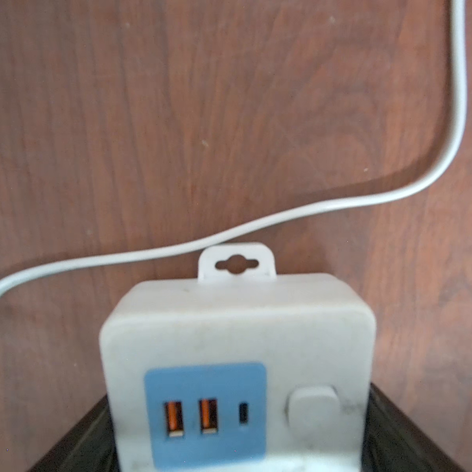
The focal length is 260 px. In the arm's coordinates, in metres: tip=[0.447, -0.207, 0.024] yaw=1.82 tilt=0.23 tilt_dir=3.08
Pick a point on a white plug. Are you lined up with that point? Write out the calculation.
White plug: at (235, 358)
Going straight down, the gripper lands at: (246, 388)
Gap right in the picture ≈ -0.004 m
Gap up in the picture ≈ 0.030 m
Picture right, in the arm's axes = (cos(yaw), sin(yaw)) = (cos(1.82), sin(1.82)) = (-0.247, 0.969)
Picture up, in the arm's axes = (-sin(yaw), cos(yaw)) = (-0.969, -0.247)
Move = gap right · picture right + gap up · picture up = -0.004 · (-0.247, 0.969) + 0.030 · (-0.969, -0.247) = (-0.028, -0.011) m
Target = tip + move = (0.447, -0.207) + (-0.028, -0.011) = (0.419, -0.218) m
Length of the move = √((-0.028)² + (-0.011)²) = 0.030 m
Lined up (within 0.02 m)? 0.030 ≥ 0.02, so no
